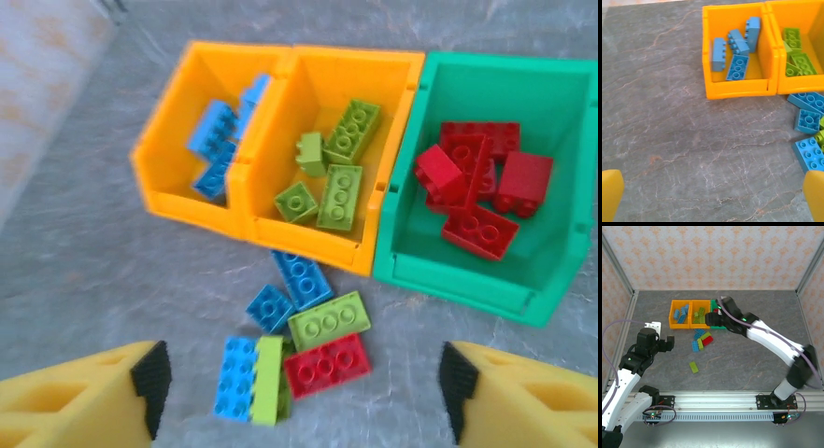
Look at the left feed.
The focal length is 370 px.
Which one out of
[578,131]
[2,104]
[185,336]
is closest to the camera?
[578,131]

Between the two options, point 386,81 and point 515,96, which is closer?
point 515,96

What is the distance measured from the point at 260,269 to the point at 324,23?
0.312 m

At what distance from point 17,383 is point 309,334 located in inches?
10.06

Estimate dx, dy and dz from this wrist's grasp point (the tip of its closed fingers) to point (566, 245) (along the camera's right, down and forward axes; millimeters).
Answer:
(156, -20, 121)

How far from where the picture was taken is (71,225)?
0.450 m

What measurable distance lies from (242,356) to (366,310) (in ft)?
0.368

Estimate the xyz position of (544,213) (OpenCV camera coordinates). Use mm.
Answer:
(181, -6, 272)

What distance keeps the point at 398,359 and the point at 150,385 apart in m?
0.245

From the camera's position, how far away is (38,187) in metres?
0.496

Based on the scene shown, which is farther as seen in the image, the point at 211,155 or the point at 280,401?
the point at 211,155

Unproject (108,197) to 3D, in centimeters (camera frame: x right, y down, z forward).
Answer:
(-23.9, -2.9, 44.8)

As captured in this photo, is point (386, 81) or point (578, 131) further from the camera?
point (386, 81)

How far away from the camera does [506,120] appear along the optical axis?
1.012 ft

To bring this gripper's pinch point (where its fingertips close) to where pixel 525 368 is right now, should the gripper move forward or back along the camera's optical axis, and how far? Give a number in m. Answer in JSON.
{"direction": "back", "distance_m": 0.020}

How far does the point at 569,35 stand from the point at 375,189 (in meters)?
0.266

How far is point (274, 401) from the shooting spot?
276mm

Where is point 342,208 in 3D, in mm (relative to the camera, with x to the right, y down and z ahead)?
(36, -11, 331)

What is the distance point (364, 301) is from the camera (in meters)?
0.314

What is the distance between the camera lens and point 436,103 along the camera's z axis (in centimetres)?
31.1

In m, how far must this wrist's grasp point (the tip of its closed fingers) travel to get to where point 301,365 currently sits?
0.213

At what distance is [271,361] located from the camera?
11.32 inches

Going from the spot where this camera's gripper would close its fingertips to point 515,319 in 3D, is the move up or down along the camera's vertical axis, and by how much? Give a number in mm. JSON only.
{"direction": "down", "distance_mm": 32}

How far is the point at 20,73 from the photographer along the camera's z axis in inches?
21.66

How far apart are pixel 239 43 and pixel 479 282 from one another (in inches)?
16.23

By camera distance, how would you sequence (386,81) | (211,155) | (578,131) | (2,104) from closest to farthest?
(578,131) → (386,81) → (211,155) → (2,104)

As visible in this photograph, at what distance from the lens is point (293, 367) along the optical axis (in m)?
0.291
